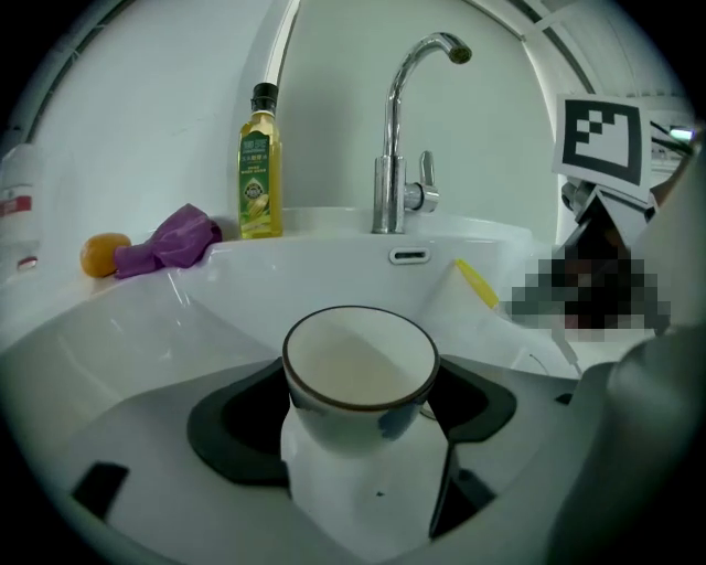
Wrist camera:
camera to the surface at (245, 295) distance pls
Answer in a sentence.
The depth of the surface at (245, 295) is 143 mm.
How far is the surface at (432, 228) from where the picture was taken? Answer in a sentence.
The distance from the camera to the surface at (432, 228) is 271 mm.
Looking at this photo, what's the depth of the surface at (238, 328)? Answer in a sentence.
The camera sees the surface at (238, 328) at a depth of 147 mm.
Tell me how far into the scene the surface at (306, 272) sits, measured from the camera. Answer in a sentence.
The distance from the camera to the surface at (306, 272) is 157 mm.
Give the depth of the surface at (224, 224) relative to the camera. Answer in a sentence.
From the lens, the surface at (224, 224) is about 192 mm away.
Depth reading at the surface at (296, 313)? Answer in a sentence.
The surface at (296, 313) is at a depth of 160 mm.
